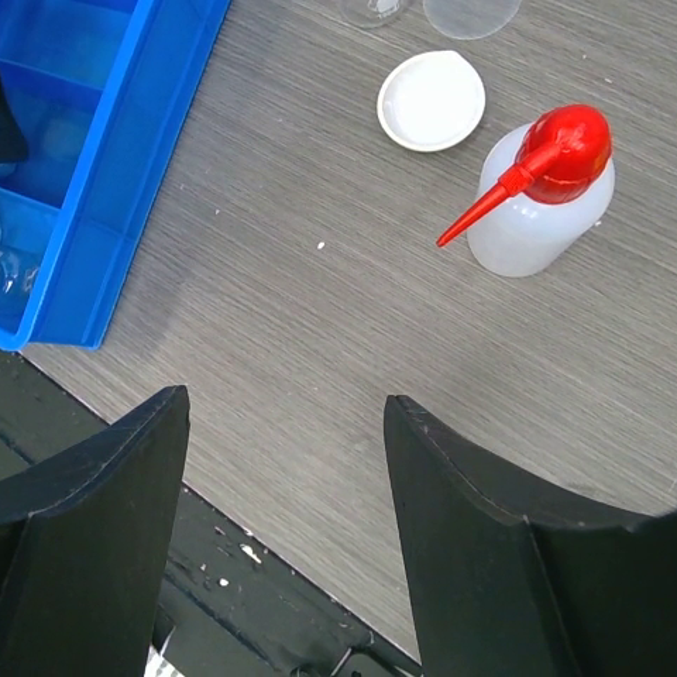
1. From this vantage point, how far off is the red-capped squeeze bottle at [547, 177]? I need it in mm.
216 millimeters from the camera.
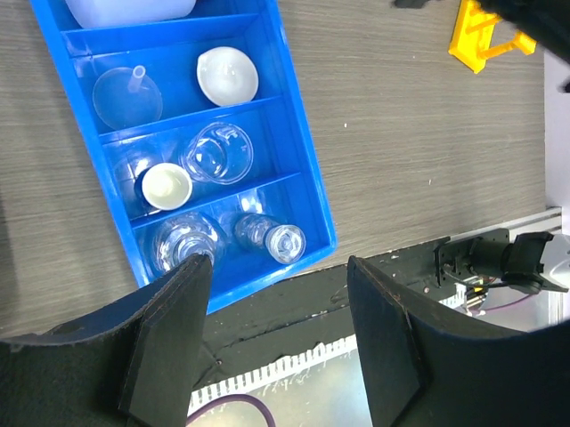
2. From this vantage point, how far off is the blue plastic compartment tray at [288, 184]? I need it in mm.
402 millimeters from the camera.
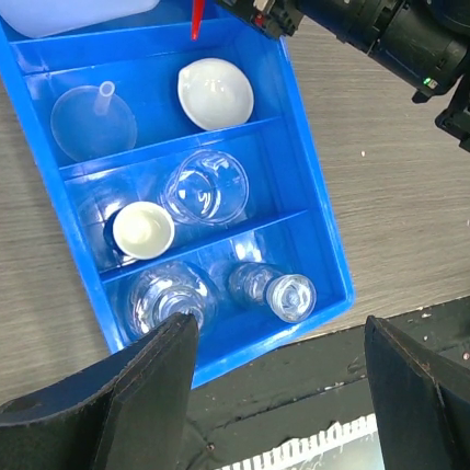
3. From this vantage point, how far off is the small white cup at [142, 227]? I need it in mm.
335 millimeters from the camera.
